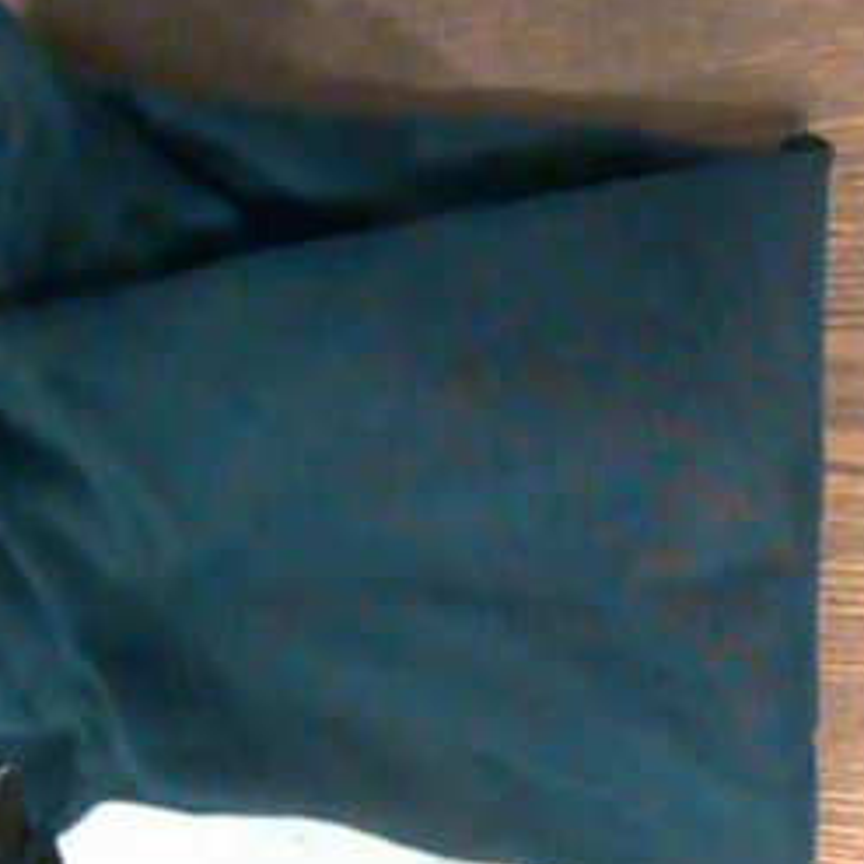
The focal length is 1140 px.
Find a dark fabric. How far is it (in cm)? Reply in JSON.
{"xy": [341, 393], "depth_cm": 23.8}
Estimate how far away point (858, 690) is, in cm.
23.2
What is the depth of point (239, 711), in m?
0.275
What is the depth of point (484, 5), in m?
0.243
